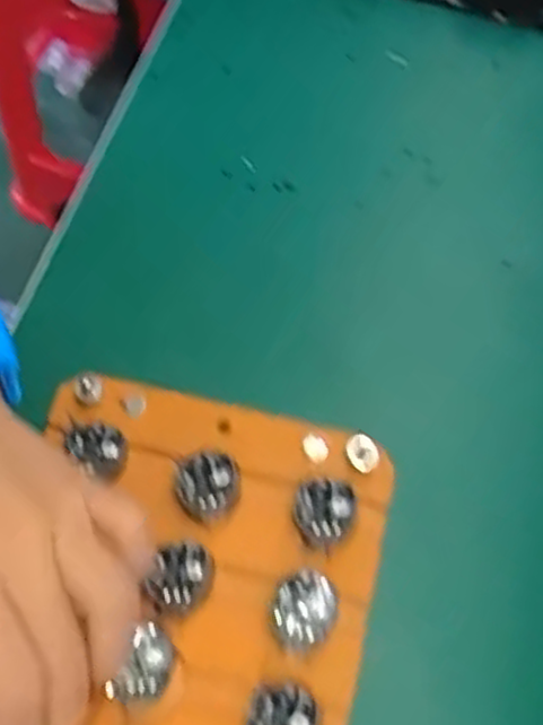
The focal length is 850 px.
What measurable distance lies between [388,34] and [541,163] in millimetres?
120

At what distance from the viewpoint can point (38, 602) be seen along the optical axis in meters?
0.27

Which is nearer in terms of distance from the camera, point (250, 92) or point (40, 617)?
point (40, 617)

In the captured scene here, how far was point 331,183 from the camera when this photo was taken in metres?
0.45

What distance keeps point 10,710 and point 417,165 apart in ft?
1.05

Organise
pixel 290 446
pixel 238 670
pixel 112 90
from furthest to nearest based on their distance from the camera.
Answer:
pixel 112 90, pixel 290 446, pixel 238 670

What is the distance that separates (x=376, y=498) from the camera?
0.36 m

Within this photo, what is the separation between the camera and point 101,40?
49.55 inches

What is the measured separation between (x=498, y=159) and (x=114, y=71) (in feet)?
3.16

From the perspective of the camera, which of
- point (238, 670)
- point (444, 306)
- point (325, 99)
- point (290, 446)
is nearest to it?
point (238, 670)

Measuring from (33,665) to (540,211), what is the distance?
30.8 cm

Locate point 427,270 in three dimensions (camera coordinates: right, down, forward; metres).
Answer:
(0.078, -0.047, 0.430)

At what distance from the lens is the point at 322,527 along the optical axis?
34.5 centimetres

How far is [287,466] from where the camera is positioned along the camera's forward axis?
14.31 inches

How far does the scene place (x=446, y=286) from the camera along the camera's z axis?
1.401ft

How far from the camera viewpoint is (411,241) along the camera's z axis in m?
0.44

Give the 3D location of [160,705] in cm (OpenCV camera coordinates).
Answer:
(-4.2, 12.9, 32.7)

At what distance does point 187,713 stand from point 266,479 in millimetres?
95

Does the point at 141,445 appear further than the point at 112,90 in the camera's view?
No

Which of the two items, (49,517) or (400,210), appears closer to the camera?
(49,517)

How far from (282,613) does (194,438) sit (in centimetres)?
8.3

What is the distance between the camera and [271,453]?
36.6cm

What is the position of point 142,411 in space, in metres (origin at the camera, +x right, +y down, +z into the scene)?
(-0.057, 0.021, 0.376)
